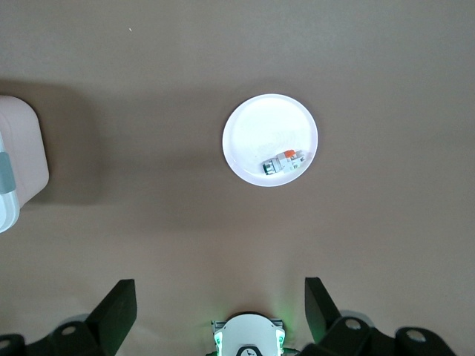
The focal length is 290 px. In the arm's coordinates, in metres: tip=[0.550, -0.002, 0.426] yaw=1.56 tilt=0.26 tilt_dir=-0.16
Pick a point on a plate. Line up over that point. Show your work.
Plate: at (269, 125)
Spot straight below the gripper: (239, 129)
Offset right in the image ≈ 0.059 m
Offset up in the image ≈ 0.007 m
Image right, in the arm's axes = (cos(yaw), sin(yaw)) = (cos(1.56), sin(1.56)) = (0.011, 1.000)
Image up, in the arm's axes = (-sin(yaw), cos(yaw)) = (-1.000, 0.011)
Move = offset right × image right + offset up × image up = 0.059 × (0.011, 1.000) + 0.007 × (-1.000, 0.011) = (-0.006, 0.059) m
Target = tip + move = (0.550, -0.002) + (-0.006, 0.059) = (0.544, 0.057) m
Distance to move = √((-0.006)² + 0.059²) = 0.059 m
Lined up before moving (within 0.02 m)? 0.059 ≥ 0.02, so no
